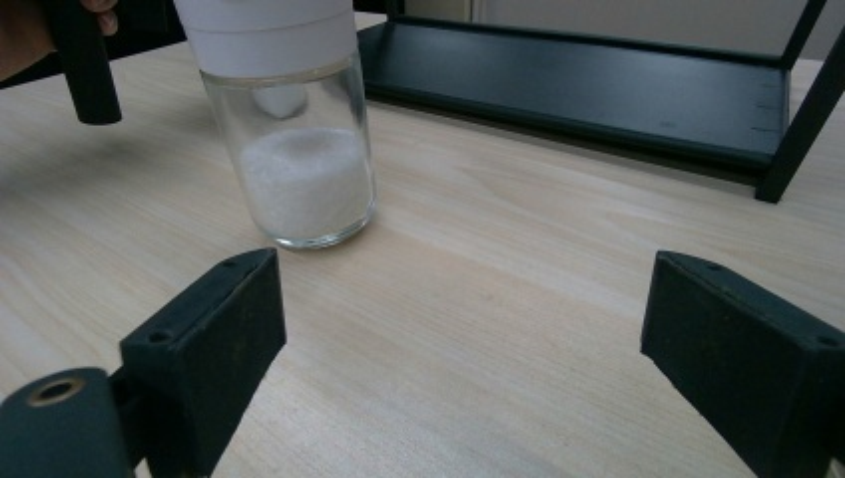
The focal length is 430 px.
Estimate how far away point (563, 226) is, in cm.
20.9
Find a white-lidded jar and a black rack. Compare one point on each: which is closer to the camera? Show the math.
White-lidded jar: at (274, 46), depth ≈ 13.7 cm
Black rack: at (684, 104), depth ≈ 29.2 cm
Depths: 13.7 < 29.2
Closer to the camera: white-lidded jar
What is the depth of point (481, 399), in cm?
14.1
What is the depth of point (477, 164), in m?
0.259
